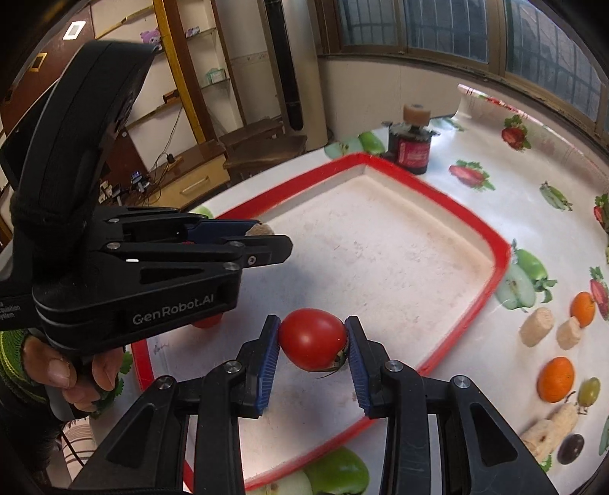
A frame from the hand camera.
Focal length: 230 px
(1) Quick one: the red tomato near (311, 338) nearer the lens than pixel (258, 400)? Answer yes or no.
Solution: No.
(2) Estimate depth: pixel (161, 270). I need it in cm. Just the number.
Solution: 7.5
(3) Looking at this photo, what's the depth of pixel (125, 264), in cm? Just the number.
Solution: 6.5
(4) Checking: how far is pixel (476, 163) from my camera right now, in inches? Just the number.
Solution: 11.1
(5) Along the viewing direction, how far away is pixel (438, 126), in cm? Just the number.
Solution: 35.3
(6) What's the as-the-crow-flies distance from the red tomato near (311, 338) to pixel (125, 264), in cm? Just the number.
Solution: 8.3
